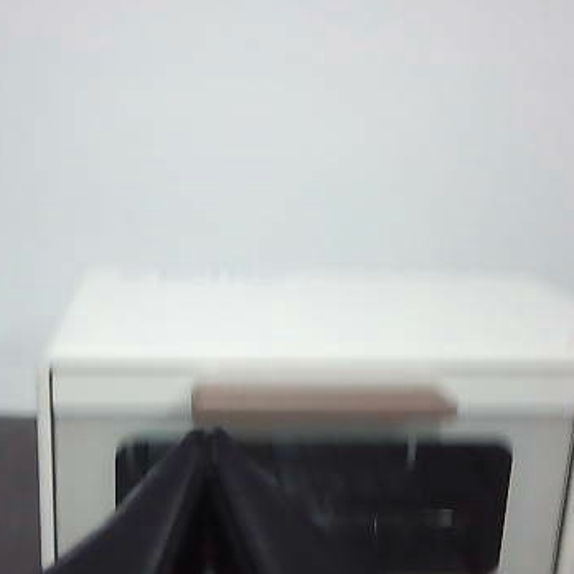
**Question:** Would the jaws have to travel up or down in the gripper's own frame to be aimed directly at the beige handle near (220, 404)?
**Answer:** Down.

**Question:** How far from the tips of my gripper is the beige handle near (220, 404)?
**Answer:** 25.8cm.

